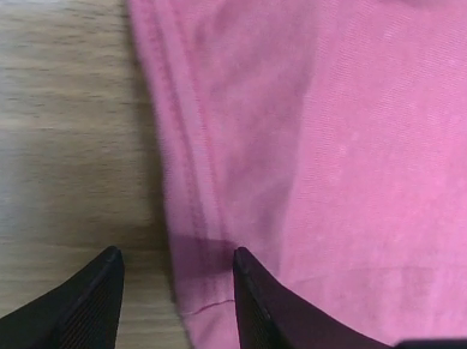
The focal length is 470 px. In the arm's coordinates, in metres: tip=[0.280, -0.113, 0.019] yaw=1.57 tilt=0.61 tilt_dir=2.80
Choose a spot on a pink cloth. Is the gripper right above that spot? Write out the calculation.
Pink cloth: pixel (361, 67)
Spot straight below the gripper: (172, 253)
Error right in the image ≈ 0.063 m
Error up in the image ≈ 0.058 m
Image right, in the arm's axes = (cos(yaw), sin(yaw)) = (cos(1.57), sin(1.57)) = (0.001, 1.000)
Image up, in the arm's axes = (-sin(yaw), cos(yaw)) = (-1.000, 0.001)
Move = error right · image right + error up · image up = 0.063 · (0.001, 1.000) + 0.058 · (-1.000, 0.001) = (-0.058, 0.063) m
Target = tip + move = (0.280, -0.113) + (-0.058, 0.063) = (0.222, -0.050) m
Length of the move = √((-0.058)² + 0.063²) = 0.086 m
Lined up (within 0.02 m)? 0.086 ≥ 0.02, so no
